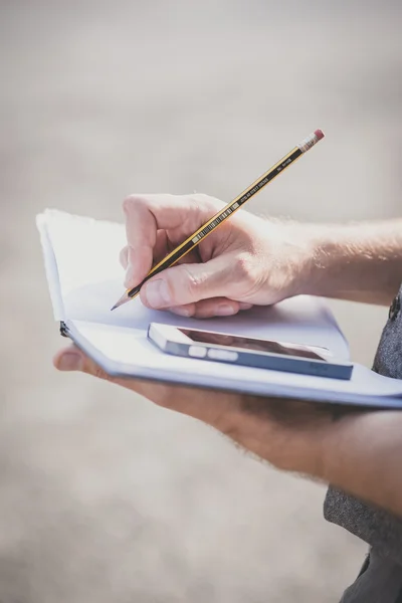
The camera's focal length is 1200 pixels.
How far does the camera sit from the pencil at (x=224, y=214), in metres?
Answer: 0.746 metres
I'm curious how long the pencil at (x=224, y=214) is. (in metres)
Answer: 0.170 metres
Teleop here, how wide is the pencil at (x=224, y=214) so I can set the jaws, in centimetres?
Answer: 0.6 centimetres
